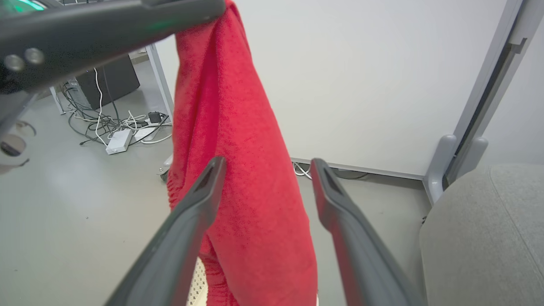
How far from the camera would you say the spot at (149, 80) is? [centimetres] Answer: 223.9
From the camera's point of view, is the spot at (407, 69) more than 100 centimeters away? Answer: no
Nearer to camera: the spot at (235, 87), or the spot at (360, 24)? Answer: spot at (235, 87)
